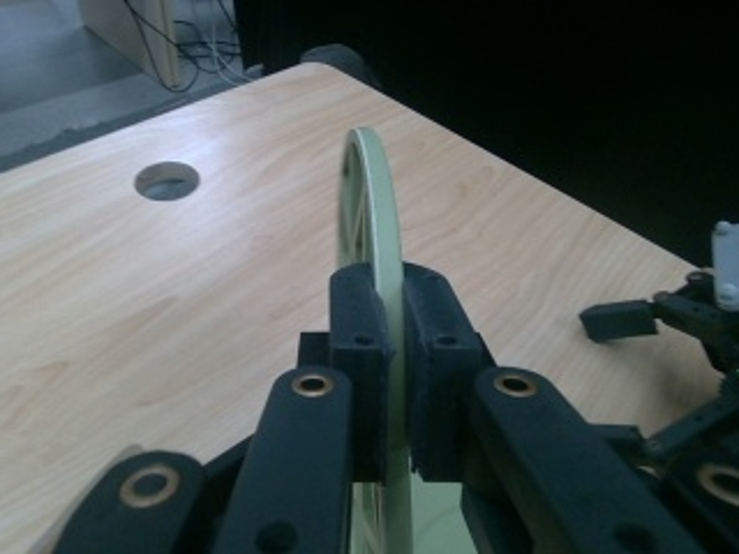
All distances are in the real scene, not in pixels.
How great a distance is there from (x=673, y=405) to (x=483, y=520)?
11.76 inches

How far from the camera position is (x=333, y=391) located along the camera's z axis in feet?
0.232

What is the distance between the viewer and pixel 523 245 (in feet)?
1.292

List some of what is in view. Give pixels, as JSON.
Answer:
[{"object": "plate", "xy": [372, 197]}]

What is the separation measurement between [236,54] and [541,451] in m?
1.900

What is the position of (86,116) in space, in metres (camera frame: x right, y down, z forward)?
(-0.822, -0.467, 1.392)

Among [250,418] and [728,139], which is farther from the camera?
[728,139]

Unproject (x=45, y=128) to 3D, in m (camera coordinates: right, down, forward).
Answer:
(-0.906, -0.416, 1.327)

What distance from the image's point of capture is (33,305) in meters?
0.289

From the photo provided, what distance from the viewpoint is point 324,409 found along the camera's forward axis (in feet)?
0.219

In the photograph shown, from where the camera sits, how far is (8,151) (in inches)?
48.92

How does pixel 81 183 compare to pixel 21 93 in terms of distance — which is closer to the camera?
pixel 81 183

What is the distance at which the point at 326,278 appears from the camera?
341 millimetres

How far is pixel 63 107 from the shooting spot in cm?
140.4

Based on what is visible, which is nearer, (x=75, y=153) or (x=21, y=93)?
(x=75, y=153)

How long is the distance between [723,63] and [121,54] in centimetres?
170.3

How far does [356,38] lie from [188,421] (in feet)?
4.329

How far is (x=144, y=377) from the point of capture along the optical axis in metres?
0.271
